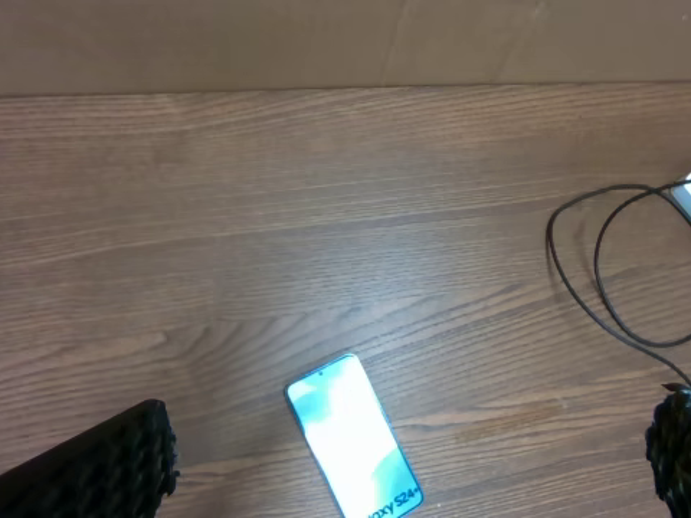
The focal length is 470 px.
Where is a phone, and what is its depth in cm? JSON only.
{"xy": [337, 410], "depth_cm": 44.7}
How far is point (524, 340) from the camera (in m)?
0.515
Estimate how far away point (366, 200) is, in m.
0.517
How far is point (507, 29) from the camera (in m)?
0.506
